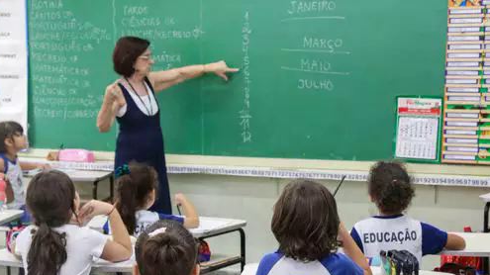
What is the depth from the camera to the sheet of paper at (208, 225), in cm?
445.5
